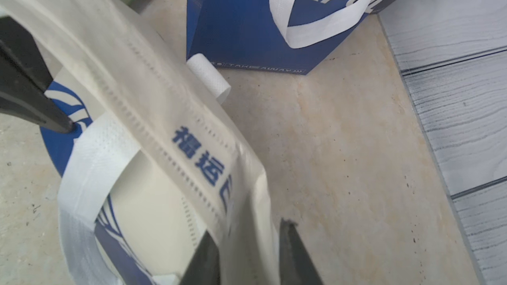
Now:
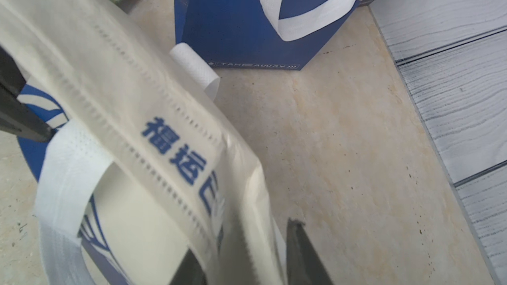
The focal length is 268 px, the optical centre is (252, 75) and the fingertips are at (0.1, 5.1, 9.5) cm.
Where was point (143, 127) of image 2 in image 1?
[172, 134]
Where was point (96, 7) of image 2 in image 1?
[128, 26]
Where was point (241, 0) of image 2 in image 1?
[252, 7]
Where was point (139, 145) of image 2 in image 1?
[170, 150]
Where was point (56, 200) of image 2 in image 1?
[79, 191]
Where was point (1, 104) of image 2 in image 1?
[30, 98]
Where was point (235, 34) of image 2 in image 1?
[244, 38]
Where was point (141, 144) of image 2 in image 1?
[172, 149]
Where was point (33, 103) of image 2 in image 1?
[58, 98]
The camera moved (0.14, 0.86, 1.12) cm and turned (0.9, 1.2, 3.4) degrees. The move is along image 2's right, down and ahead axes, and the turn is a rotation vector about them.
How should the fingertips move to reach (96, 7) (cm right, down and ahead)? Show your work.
Match in image 1: (128, 26)
Lens distortion: small
Without the rotation = (128, 26) rotated by (-0.9, -1.2, -3.4) degrees = (119, 38)
Shift in y = 38 − 7 = 31 px
Pixels from centre = 38 − 75 = -37 px
Depth = (focal length × move down − pixels from centre × move ahead) ÷ shift = (268 × 0.86 − (-37) × 1.12) ÷ 31 = (230.48 − (-41.44)) ÷ 31 = 271.92 ÷ 31 = 8.8 cm
Right of the camera = (x − centre x) × depth ÷ focal length = (96 − 252) × 8.8 ÷ 268 = -5.1 cm
Down from the camera = (y − centre y) × depth ÷ focal length = (7 − 75) × 8.8 ÷ 268 = -2.2 cm
Offset = (right, down, depth) − fingertips = (-5.1, -2.2, 8.8) − (0.1, 5.1, 9.5) = (-5.2, -7.3, -0.7) cm
Between the fingers? no
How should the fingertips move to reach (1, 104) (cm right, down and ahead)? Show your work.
Match in image 1: (30, 98)
Lens distortion: small
Without the rotation = (30, 98) rotated by (-0.9, -1.2, -3.4) degrees = (22, 116)
Shift in x = 22 − 1 = 21 px
Pixels from centre = 22 − 252 = -230 px
Depth = (focal length × move right − pixels from centre × move ahead) ÷ shift = (268 × 0.14 − (-230) × 1.12) ÷ 21 = (37.52 − (-257.6)) ÷ 21 = 295.12 ÷ 21 = 14.1 cm
Right of the camera = (x − centre x) × depth ÷ focal length = (1 − 252) × 14.1 ÷ 268 = -13.2 cm
Down from the camera = (y − centre y) × depth ÷ focal length = (104 − 75) × 14.1 ÷ 268 = 1.5 cm
Offset = (right, down, depth) − fingertips = (-13.2, 1.5, 14.1) − (0.1, 5.1, 9.5) = (-13.3, -3.6, 4.6) cm
Between the fingers? no
